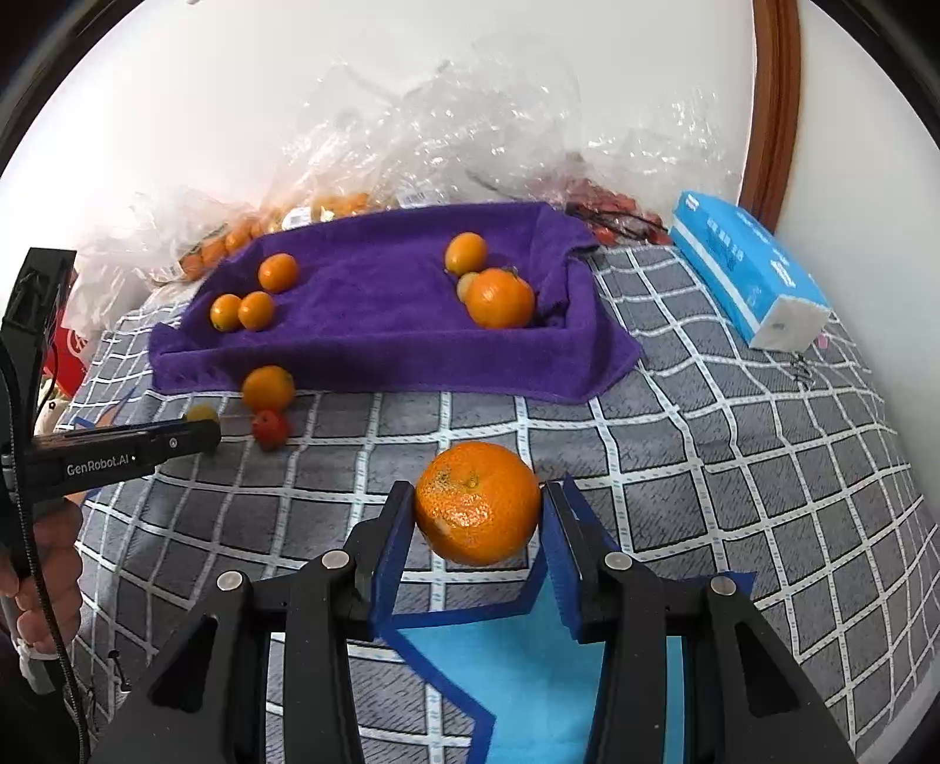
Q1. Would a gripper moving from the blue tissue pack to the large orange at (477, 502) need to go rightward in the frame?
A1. No.

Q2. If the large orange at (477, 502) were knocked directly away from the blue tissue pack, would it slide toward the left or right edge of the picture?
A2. Left.

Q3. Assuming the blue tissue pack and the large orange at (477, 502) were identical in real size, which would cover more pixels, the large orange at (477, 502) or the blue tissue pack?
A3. The large orange.

